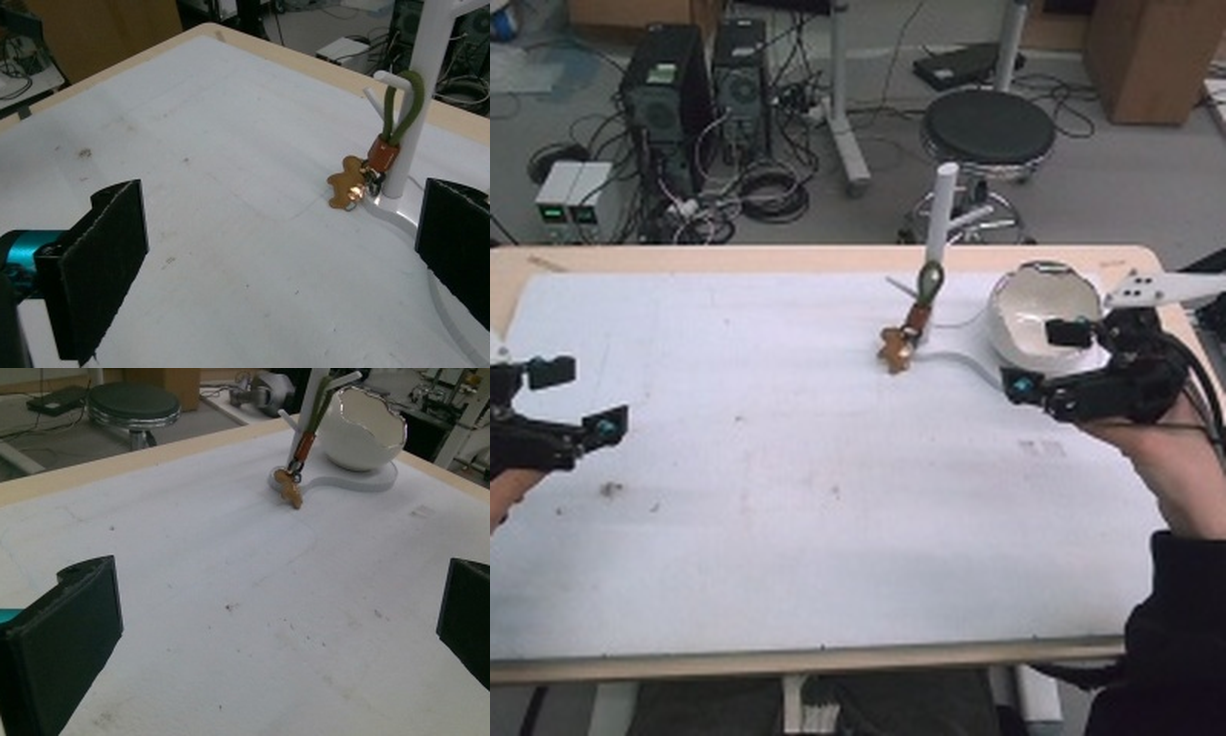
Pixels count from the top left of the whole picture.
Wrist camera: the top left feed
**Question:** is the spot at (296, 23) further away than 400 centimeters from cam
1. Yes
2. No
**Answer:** 2.

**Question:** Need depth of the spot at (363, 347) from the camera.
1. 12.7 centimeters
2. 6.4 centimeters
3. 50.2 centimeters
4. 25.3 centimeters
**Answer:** 4.

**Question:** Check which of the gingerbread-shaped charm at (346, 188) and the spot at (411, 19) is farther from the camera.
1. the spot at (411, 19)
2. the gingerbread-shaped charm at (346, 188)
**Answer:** 1.

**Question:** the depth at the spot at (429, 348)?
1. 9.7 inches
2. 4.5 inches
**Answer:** 1.

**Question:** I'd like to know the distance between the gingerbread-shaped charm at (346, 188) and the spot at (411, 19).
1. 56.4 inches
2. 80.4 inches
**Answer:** 1.

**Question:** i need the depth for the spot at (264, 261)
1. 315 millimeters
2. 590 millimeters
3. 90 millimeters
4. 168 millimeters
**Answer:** 1.

